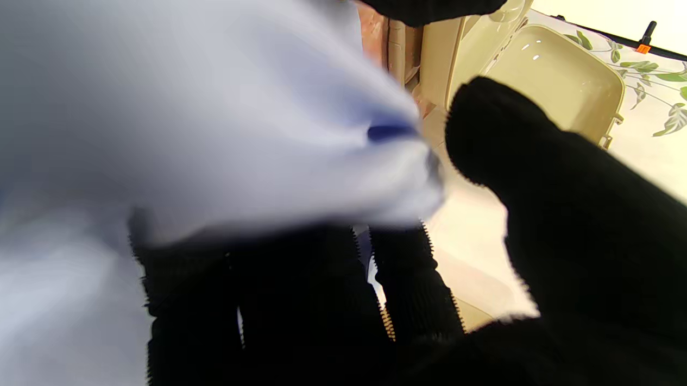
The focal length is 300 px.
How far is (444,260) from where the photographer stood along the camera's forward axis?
0.378 metres

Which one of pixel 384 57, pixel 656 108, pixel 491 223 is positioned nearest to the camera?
pixel 384 57

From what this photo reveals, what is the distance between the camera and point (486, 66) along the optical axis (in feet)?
1.486

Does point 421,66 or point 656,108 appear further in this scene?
point 656,108

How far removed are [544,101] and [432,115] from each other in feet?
0.607

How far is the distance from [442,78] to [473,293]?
254 millimetres

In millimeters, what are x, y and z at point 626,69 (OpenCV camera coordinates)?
(660, -289, 673)

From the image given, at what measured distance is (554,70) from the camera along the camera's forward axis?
50.5 centimetres

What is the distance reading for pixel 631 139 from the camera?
51.5 cm

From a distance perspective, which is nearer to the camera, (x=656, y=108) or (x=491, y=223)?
(x=491, y=223)

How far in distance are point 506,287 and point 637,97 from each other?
579mm

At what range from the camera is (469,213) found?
0.425m

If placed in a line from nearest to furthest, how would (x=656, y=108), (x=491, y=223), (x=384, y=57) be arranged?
1. (x=384, y=57)
2. (x=491, y=223)
3. (x=656, y=108)

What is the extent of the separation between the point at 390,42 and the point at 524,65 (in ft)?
1.087

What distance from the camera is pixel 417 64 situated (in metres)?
0.356

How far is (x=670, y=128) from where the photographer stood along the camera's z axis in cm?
52.7

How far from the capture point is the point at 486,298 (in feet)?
1.115

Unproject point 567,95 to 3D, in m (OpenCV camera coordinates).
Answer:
(0.381, -0.166, 0.497)

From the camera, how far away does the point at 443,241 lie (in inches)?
15.62

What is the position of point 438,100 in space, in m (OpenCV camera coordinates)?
(0.123, -0.120, 0.381)

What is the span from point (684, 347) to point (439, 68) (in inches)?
13.37

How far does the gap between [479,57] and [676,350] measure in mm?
459
